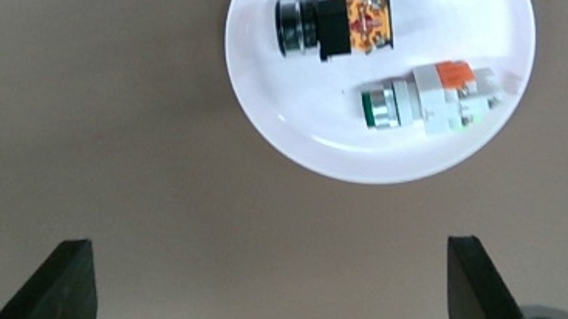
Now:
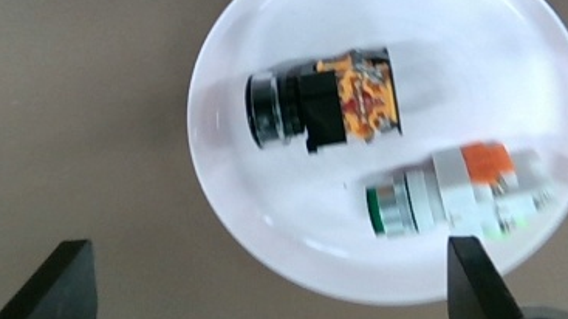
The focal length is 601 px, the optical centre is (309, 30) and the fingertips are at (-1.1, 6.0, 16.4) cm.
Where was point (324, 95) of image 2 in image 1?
[337, 15]
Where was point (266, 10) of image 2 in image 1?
out of view
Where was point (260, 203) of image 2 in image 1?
[276, 104]
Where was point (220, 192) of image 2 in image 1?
[246, 93]
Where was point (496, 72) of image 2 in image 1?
[465, 7]
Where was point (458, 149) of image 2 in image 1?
[433, 65]
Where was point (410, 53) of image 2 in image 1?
out of view
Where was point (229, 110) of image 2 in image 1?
[258, 27]
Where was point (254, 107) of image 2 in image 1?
[282, 24]
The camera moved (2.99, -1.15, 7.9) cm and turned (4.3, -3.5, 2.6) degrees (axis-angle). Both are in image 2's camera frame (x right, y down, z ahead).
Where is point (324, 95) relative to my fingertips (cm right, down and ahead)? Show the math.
Match in image 1: (337, 15)
Lens distortion: small
Without the rotation = (337, 15) rotated by (-4.3, 3.5, -2.6) degrees = (374, 58)
Parallax in x = 374 - 324 = 50 px
Pixels from centre = 374 - 309 = 65 px
Depth = (focal length * move right - pixels from centre * move ahead) / parallax = (601 * 2.99 - 65 * 7.9) / 50 = (1796.99 - 513.5) / 50 = 1283.49 / 50 = 25.7 cm
Right of the camera = (x - centre x) * depth / focal length = (324 - 309) * 25.7 / 601 = 0.6 cm
Down from the camera = (y - centre y) * depth / focal length = (95 - 30) * 25.7 / 601 = 2.8 cm
Offset = (right, down, depth) - fingertips = (0.6, 2.8, 25.7) - (-1.1, 6.0, 16.4) = (1.7, -3.2, 9.3) cm
Is that point where the fingertips would close? no
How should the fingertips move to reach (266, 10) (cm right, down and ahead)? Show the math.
Match in image 1: out of view, so can't triangulate
Depth ~ 27.7 cm
Right of the camera = (x - centre x) * depth / focal length = (266 - 309) * 27.7 / 601 = -2.0 cm
Down from the camera = (y - centre y) * depth / focal length = (10 - 30) * 27.7 / 601 = -0.9 cm
Offset = (right, down, depth) - fingertips = (-2.0, -0.9, 27.7) - (-1.1, 6.0, 16.4) = (-0.9, -6.9, 11.3) cm
Is that point where the fingertips would close? no
